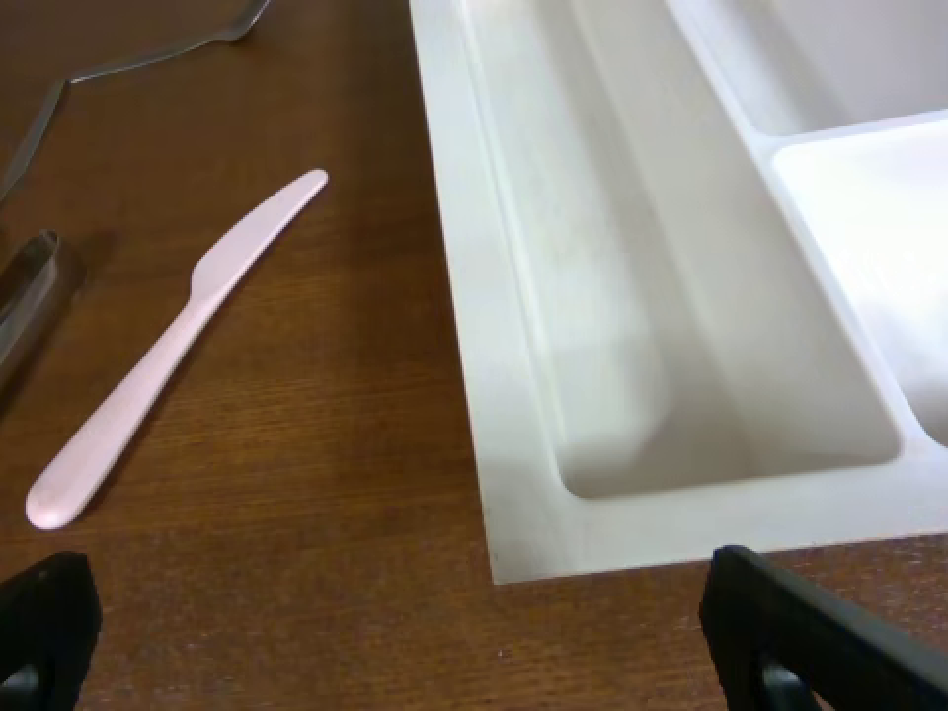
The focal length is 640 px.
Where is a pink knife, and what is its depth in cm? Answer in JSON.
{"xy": [76, 473], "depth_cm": 21.8}
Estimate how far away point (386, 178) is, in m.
0.274
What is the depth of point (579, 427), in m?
0.201
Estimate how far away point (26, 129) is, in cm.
33.8
